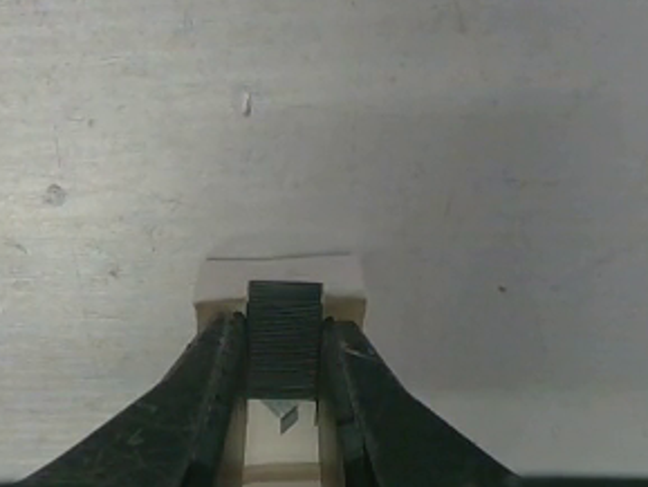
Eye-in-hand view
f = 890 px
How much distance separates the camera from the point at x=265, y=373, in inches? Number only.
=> 5.9
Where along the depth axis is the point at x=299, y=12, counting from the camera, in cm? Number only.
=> 14.7
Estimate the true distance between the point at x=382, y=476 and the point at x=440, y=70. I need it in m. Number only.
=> 0.088
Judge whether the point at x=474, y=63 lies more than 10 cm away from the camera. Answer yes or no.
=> Yes
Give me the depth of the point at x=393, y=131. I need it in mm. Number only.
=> 154
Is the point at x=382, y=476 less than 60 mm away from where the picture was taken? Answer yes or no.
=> No
